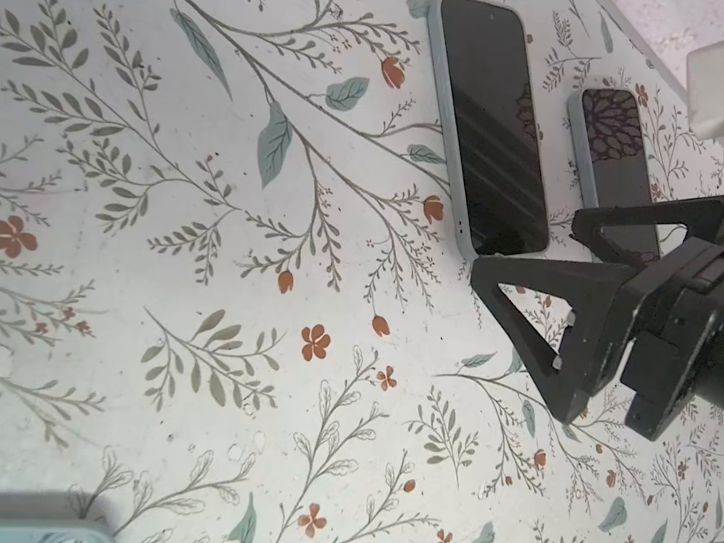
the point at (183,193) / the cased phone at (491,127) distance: 18.8 centimetres
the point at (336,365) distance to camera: 25.0 centimetres
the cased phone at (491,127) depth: 31.5 centimetres
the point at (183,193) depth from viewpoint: 22.5 centimetres
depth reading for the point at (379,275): 27.0 centimetres
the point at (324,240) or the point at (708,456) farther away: The point at (708,456)
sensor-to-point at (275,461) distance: 22.7 centimetres
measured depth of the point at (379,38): 29.4 centimetres
